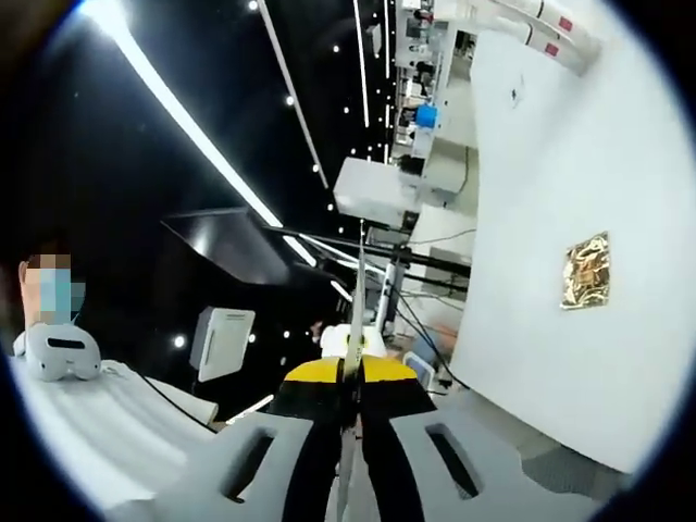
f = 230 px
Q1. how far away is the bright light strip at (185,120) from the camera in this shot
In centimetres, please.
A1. Depth: 120.3 centimetres.

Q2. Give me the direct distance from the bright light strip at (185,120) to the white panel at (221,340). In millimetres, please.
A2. I'd say 2341 millimetres.

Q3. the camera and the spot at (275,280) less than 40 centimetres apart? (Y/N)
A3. N

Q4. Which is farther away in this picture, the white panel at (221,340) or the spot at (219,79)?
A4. That would be the white panel at (221,340).

